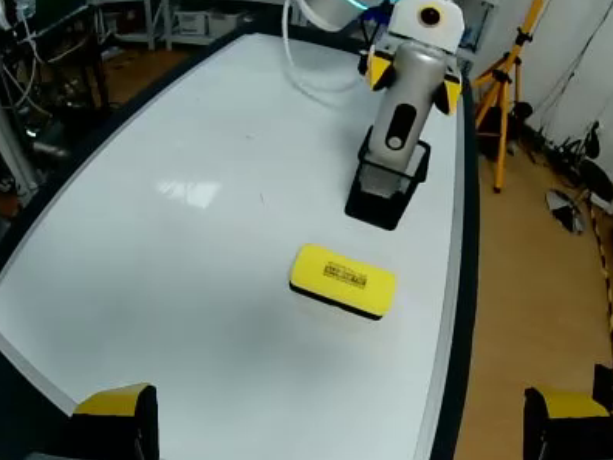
For this image, determine the depth of pixel (558, 78). Give it in centimeters. Number only.
171.4
Pixel (432, 27) or pixel (592, 375), which one's closer?
pixel (432, 27)
i need the depth for pixel (150, 79)
Give it in centimeters. Number only.
203.1
Camera distance of pixel (489, 429)? Give it in centimeters. Number only.
91.9
How far does the camera sit from pixel (386, 364)? Give it in centimeters. Number only.
30.9
Pixel (489, 429) is how far from pixel (592, 375)? Give it in centimeters. Number only.
72.5
Could you estimate how far pixel (570, 44) is from the camera? Give it in centimeters. Number only.
147.6
